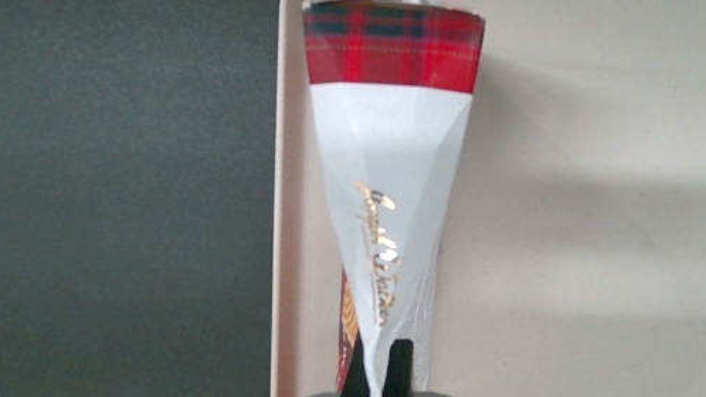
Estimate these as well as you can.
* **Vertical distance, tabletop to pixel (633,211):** 0 mm
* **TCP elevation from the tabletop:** 77 mm
